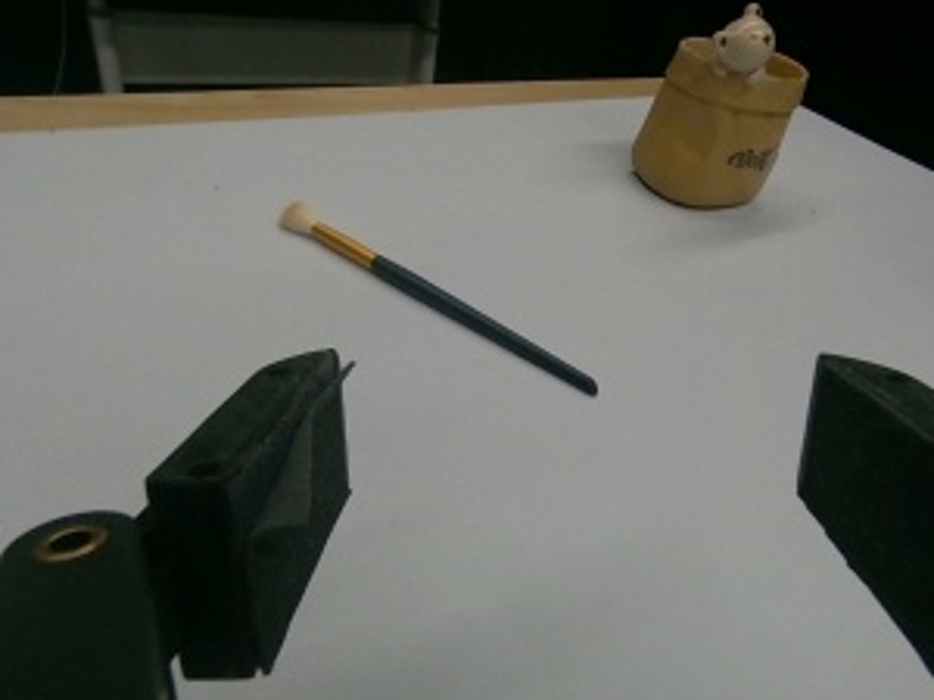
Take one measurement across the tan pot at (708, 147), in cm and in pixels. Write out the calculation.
Physical size ≈ 7.4 cm
Opposite edges: (680, 205), (739, 74)
Apparent size = √((739 - 680)² + (205 - 74)²) = 144 px
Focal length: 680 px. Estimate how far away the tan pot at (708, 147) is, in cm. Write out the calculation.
Distance = focal length × physical size / apparent size = 680 × 7.4 / 144 = 34.9 cm
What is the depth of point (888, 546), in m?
0.084
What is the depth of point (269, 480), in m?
0.074
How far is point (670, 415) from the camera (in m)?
0.253
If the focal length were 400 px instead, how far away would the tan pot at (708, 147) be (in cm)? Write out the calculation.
Distance = focal length × physical size / apparent size = 400 × 7.4 / 144 = 20.6 cm
